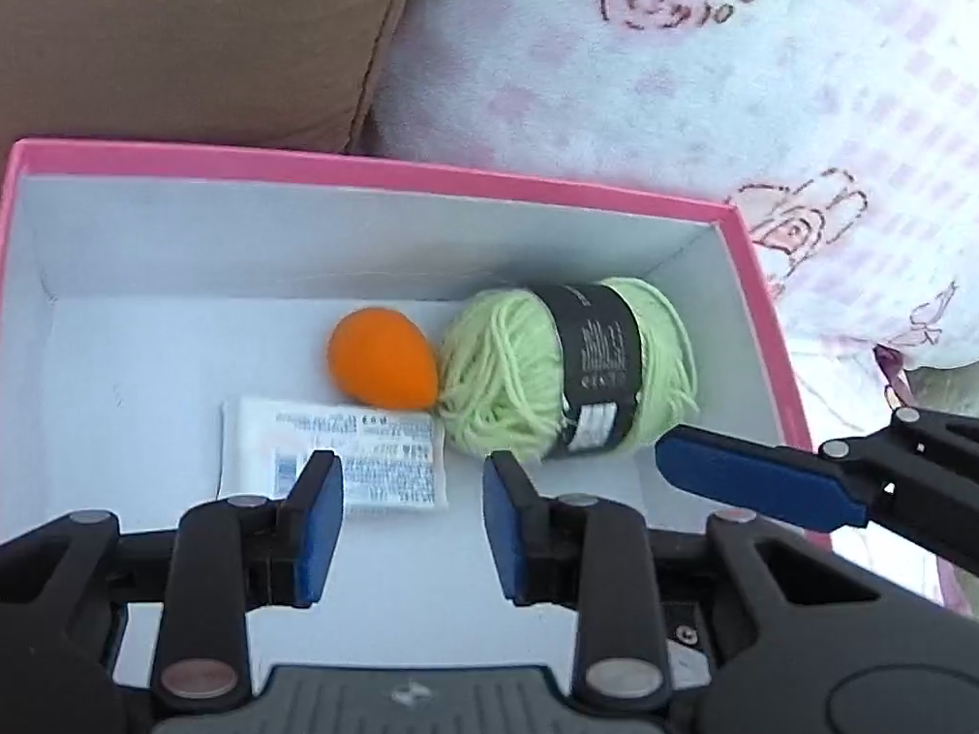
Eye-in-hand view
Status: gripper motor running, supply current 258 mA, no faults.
Q: What's the camera depth reading for the orange egg-shaped ball located at <383, 359>? A rough figure will do. Tell me briefly.
A: Estimated at 29 cm.
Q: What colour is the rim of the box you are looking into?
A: The rim of the box is pink.
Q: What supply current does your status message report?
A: 258 mA
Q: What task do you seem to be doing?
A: I seem to be reaching into an open box with my gripper, perhaps to pick up or place one of the items.
Q: Any idea how wide the orange egg-shaped ball located at <383, 359> is? A rough figure will do. Tell me briefly.
A: Around 5 cm across.
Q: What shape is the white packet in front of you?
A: The white packet is rectangular.
